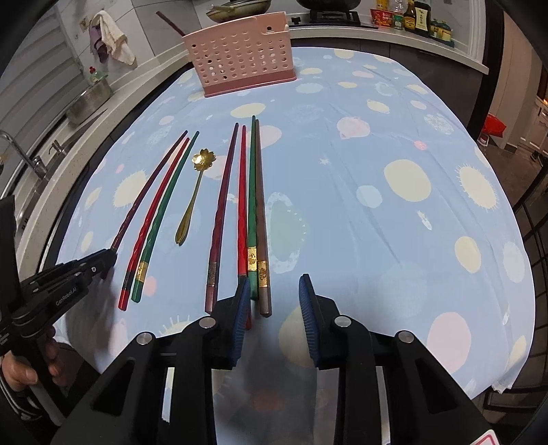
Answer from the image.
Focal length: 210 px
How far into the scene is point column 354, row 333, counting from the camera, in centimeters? 6.8
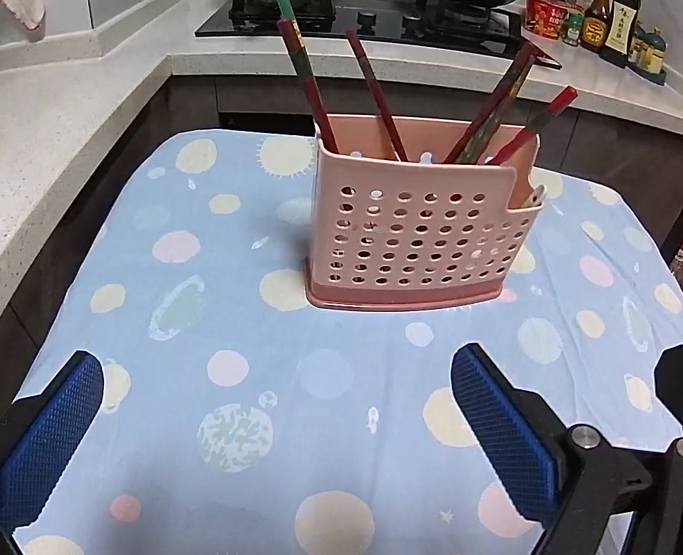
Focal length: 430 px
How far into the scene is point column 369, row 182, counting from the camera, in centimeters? 26.5
